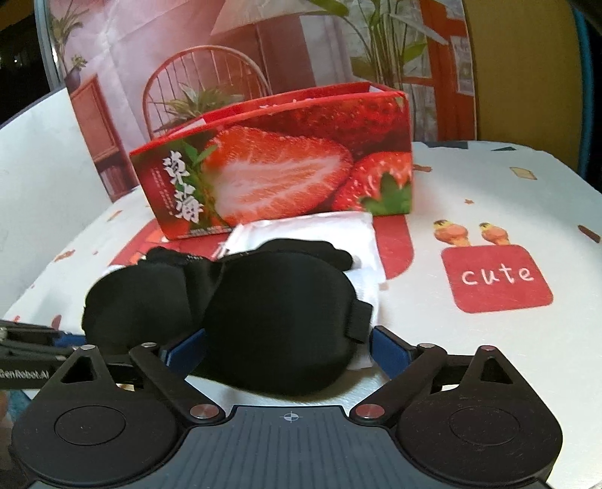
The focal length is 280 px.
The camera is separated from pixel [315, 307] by 15.4 centimeters.
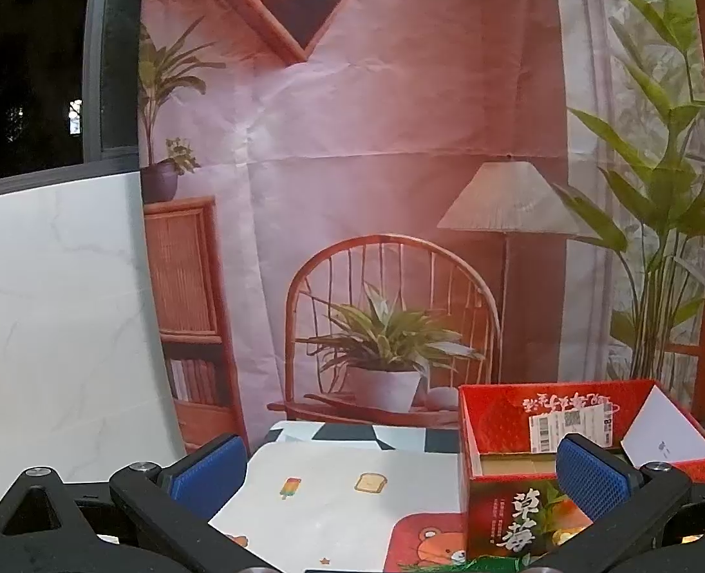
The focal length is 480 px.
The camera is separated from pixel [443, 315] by 90.4 centimeters.
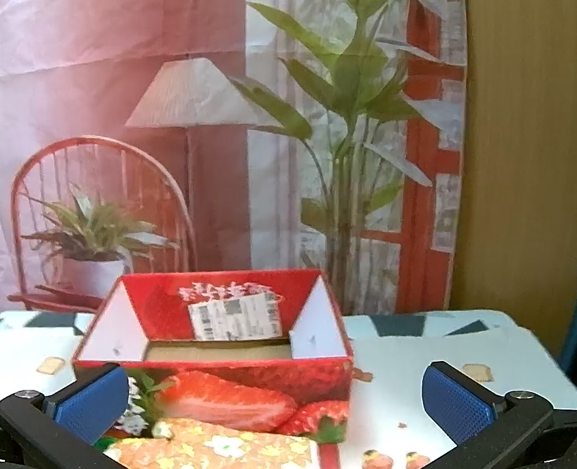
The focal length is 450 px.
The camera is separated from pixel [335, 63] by 78.8 centimeters.
